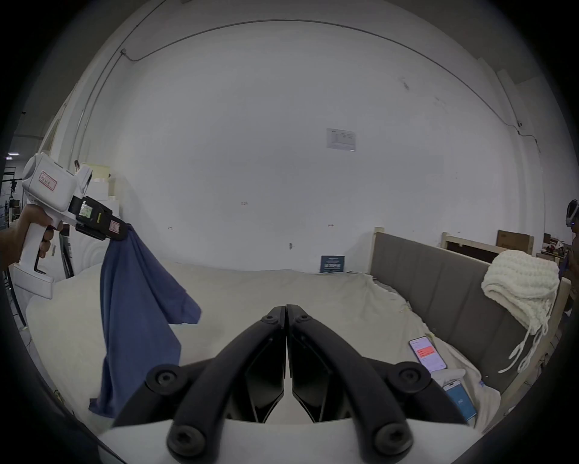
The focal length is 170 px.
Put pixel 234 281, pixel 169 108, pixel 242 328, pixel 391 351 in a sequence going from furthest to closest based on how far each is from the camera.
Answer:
pixel 169 108 > pixel 234 281 > pixel 242 328 > pixel 391 351

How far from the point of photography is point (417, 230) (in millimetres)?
1193

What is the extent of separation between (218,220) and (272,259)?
19.31 inches

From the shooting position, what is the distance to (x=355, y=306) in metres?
0.693

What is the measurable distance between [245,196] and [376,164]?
1007mm

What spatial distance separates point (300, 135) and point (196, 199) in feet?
2.964

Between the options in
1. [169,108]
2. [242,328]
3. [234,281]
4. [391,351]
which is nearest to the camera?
[391,351]

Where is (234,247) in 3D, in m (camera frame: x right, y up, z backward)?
(-0.400, -0.107, -1.201)

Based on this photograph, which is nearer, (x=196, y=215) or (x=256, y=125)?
(x=256, y=125)

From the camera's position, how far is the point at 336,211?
3.866ft

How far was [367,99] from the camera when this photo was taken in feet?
3.460

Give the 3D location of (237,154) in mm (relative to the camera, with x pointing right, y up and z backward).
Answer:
(-380, 564, -1124)

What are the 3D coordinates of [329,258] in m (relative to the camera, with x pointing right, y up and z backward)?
(0.288, -0.186, -1.216)

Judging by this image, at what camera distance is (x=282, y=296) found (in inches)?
31.63

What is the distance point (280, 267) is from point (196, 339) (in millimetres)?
826

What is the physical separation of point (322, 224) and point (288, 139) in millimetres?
666

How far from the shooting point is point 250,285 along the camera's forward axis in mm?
912

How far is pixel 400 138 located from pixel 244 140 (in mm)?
1256

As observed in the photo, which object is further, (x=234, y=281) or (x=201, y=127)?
(x=201, y=127)

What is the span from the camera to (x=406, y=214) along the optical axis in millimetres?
1176

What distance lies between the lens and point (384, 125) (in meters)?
1.084

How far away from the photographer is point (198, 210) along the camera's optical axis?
1169 mm
